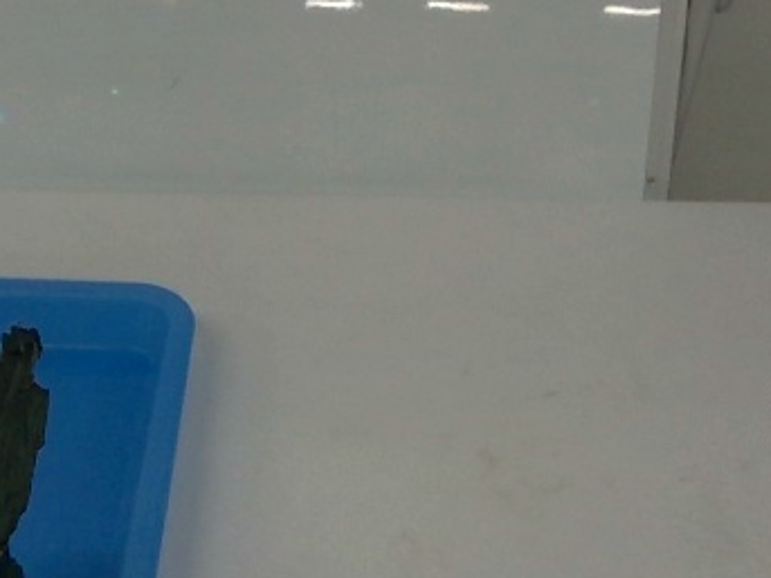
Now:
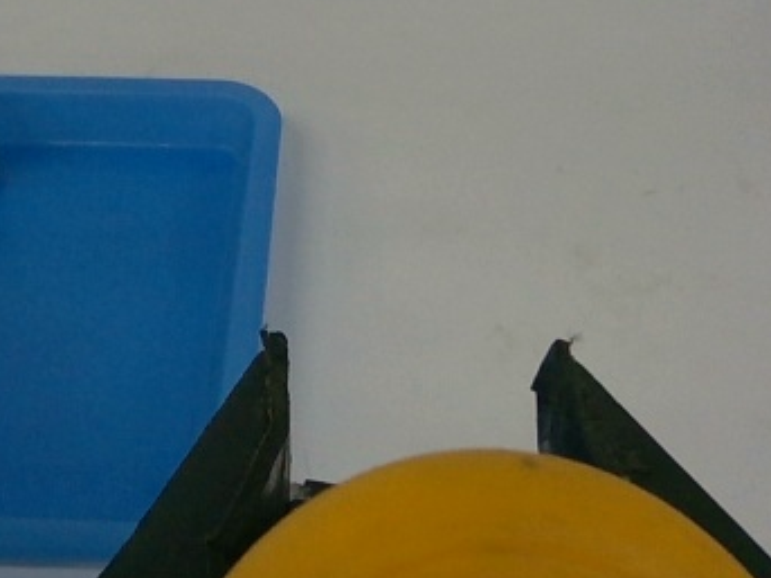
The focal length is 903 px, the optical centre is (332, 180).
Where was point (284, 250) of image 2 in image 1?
[191, 455]
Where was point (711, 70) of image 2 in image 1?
[608, 275]
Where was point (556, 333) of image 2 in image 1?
[460, 540]
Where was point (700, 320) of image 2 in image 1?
[600, 524]
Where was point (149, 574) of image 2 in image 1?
on the gripper
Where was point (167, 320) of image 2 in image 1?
[67, 529]
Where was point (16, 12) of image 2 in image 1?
out of view
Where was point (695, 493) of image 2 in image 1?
on the gripper
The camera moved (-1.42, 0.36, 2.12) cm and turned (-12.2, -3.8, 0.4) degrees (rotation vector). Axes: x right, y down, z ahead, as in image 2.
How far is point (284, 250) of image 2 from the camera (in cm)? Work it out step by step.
Same point in image 1: (191, 455)
Lens distortion: small
With the camera's turn undone = (191, 455) rotated by (12.2, 3.8, -0.4) degrees = (258, 254)
Parallax in x = 258 - 284 = -26 px
Pixels from centre = 258 - 332 = -74 px
Depth = (focal length * move right - pixels from centre * move ahead) / parallax = (903 * (-1.42) - (-74) * 2.12) / (-26) = (-1282.26 - (-156.88)) / (-26) = -1125.38 / (-26) = 43.3 cm
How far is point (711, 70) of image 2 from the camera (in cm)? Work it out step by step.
Same point in image 1: (608, 275)
Lens distortion: small
With the camera's turn undone = (608, 275) rotated by (12.2, 3.8, -0.4) degrees = (675, 80)
Parallax in x = 675 - 711 = -36 px
Pixels from centre = 675 - 332 = 343 px
Depth = (focal length * move right - pixels from centre * move ahead) / parallax = (903 * (-1.42) - 343 * 2.12) / (-36) = (-1282.26 - 727.16) / (-36) = -2009.42 / (-36) = 55.8 cm
